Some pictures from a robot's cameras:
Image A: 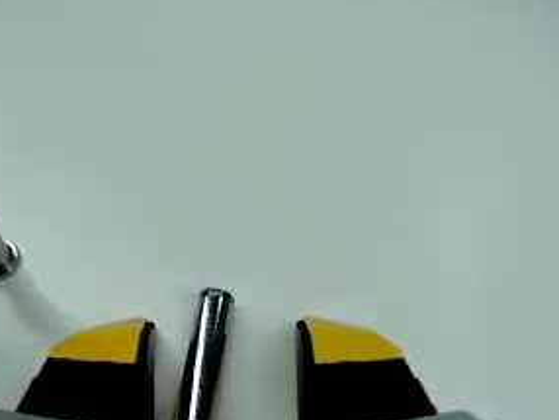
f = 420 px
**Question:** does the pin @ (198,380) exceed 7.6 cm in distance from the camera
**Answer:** Yep.

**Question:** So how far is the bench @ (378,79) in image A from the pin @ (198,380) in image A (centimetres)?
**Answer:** About 18.3 cm.

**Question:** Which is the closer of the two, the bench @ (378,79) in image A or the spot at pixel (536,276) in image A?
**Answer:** The spot at pixel (536,276) in image A.

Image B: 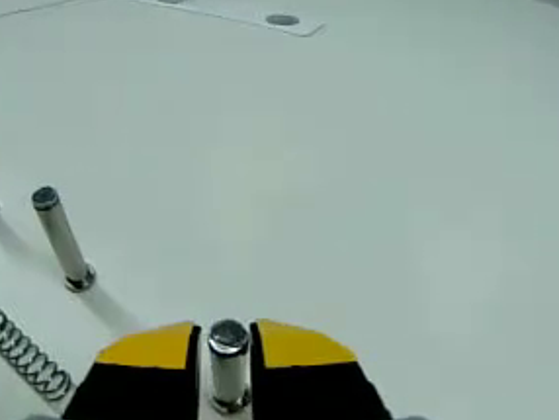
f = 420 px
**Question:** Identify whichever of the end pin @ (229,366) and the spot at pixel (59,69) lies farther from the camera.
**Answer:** The spot at pixel (59,69).

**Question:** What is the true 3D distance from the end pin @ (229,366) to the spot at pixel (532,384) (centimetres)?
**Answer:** About 14.6 cm.

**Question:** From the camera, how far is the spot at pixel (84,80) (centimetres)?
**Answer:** About 32.8 cm.

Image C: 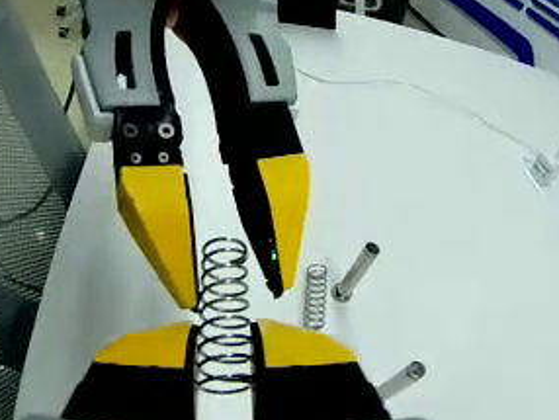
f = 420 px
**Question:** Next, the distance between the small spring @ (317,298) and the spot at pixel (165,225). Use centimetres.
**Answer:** About 19.1 cm.

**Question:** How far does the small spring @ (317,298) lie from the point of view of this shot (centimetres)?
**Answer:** About 30.1 cm.

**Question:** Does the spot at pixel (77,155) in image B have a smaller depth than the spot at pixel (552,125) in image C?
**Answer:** Yep.

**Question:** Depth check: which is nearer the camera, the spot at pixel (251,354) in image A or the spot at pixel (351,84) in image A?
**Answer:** The spot at pixel (251,354) in image A.

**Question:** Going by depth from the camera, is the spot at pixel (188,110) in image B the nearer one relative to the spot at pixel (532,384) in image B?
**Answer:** Nope.

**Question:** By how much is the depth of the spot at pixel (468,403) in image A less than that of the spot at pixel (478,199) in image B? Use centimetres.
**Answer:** 12.4 cm.

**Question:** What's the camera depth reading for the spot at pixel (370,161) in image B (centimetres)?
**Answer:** About 26.9 cm.

